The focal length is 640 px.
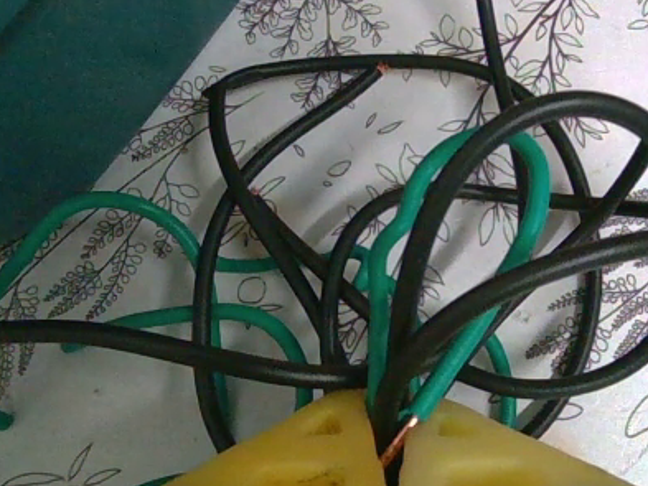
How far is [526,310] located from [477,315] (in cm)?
5.3

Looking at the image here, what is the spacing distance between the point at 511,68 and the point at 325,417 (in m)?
0.088

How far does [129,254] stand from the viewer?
0.137 m

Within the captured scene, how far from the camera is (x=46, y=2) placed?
87 millimetres

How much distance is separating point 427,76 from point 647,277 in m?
0.061

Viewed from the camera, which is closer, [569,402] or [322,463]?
[322,463]

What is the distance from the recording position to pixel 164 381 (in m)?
0.130

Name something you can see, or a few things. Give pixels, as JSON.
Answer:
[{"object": "green cable", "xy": [535, 205]}, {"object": "black cable", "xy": [592, 127]}]

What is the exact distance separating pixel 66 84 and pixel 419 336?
6.9 cm

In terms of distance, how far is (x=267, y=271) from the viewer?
0.132 meters

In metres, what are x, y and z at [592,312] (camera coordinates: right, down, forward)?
(0.051, 0.013, 0.118)

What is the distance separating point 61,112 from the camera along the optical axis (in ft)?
0.351

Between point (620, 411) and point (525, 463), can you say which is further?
point (620, 411)

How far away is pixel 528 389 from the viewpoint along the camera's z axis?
103 millimetres

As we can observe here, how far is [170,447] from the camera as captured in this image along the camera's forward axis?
12.7 centimetres

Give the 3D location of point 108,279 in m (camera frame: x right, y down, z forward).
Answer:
(-0.044, 0.007, 0.136)

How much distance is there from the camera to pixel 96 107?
11.5 centimetres
